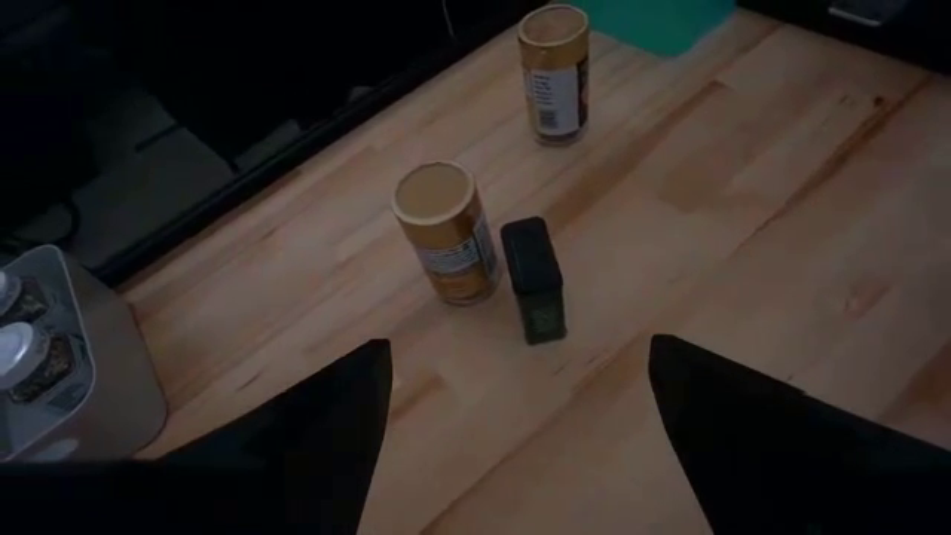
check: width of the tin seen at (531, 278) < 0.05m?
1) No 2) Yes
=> 2)
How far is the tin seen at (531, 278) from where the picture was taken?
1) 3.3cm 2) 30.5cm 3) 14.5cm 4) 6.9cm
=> 2)
